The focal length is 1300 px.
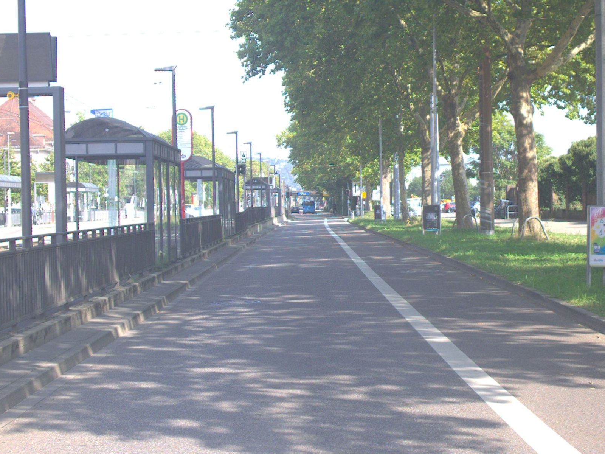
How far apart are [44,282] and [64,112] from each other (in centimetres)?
309

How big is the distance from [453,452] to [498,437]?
1.73 ft

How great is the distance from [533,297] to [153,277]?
6821 mm

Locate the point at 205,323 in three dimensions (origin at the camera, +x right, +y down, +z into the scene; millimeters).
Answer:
(-1255, 1236, 16758)

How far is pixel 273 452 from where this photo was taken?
7865mm

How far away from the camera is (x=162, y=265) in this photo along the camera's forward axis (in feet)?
80.2

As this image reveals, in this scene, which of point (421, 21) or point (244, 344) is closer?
point (244, 344)

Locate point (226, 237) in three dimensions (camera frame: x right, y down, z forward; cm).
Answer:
(-240, 34, 4098)

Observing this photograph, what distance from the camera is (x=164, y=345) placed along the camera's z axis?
1433 centimetres

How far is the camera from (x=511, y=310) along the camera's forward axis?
16.9 m

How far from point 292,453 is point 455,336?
21.6ft

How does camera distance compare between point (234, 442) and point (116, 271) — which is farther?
point (116, 271)

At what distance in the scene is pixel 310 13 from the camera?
36.4m

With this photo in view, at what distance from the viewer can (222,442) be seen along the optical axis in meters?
8.32

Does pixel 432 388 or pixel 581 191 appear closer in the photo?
pixel 432 388

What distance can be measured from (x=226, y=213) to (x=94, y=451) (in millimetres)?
33927

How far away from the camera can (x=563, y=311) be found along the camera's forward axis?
16.5 m

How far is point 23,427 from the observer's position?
9023 mm

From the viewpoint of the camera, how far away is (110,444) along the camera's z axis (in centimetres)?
825

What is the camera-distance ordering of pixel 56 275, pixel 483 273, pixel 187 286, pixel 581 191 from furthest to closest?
1. pixel 581 191
2. pixel 483 273
3. pixel 187 286
4. pixel 56 275

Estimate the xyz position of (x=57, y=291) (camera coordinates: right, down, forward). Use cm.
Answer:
(-277, 73, 1468)

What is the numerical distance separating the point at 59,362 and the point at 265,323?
4907 millimetres

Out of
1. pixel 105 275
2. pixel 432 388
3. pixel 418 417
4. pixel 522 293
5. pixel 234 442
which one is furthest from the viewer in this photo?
pixel 522 293
